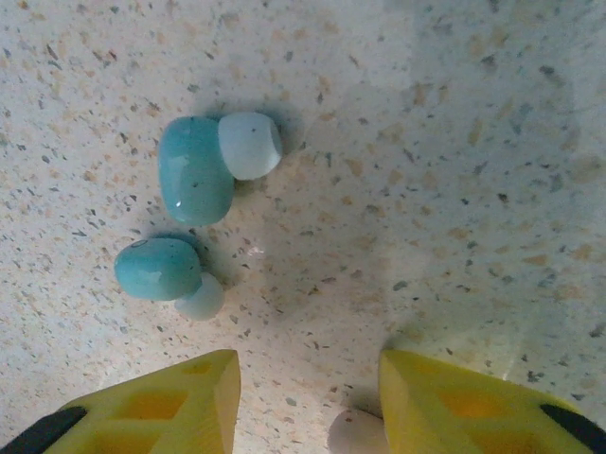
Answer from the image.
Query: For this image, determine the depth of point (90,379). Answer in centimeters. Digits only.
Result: 15.6
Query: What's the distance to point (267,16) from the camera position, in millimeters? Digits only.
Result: 60
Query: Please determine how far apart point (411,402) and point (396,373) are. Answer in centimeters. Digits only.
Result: 1.1
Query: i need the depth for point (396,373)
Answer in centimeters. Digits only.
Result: 7.8
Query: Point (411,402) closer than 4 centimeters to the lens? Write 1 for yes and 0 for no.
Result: 0
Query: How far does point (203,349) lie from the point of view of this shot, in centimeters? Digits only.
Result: 11.5
